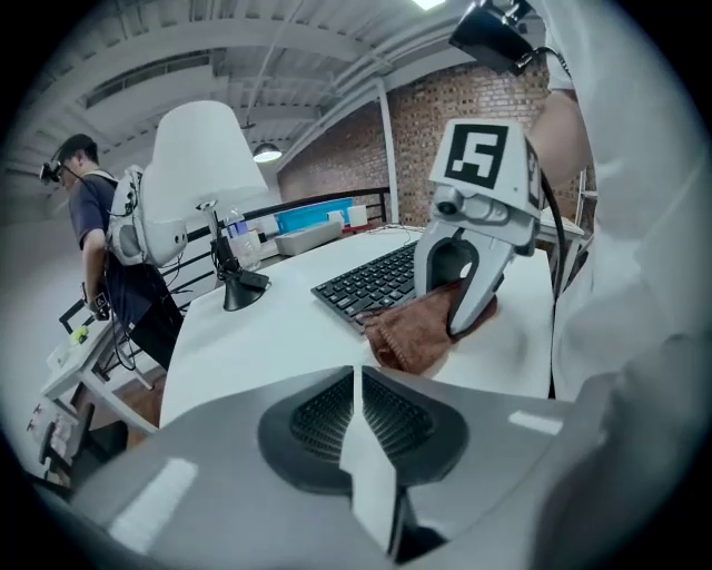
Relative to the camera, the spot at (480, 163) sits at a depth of 3.8 inches.
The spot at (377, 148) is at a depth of 84.7 inches.
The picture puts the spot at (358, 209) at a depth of 30.4 inches.
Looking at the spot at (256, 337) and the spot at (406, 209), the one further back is the spot at (406, 209).
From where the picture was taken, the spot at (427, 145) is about 62.5 inches away.
